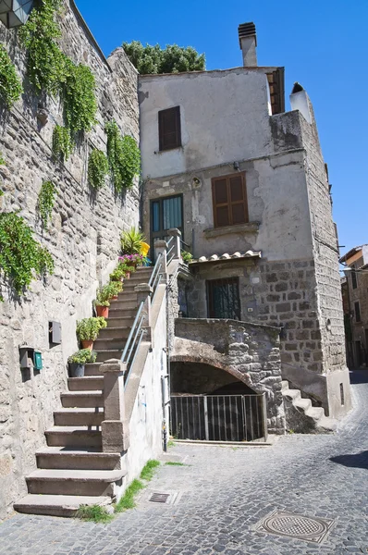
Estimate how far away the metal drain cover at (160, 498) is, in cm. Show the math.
Opposite edges: (150, 497), (168, 498)
Actual span ≈ 22.0 cm
Apparent span = √((168 - 150)² + (498 - 497)²) = 18 px
Focal length ≈ 440 px
Depth = focal length × actual span / apparent span = 440 × 22.0 / 18 = 537.8 cm
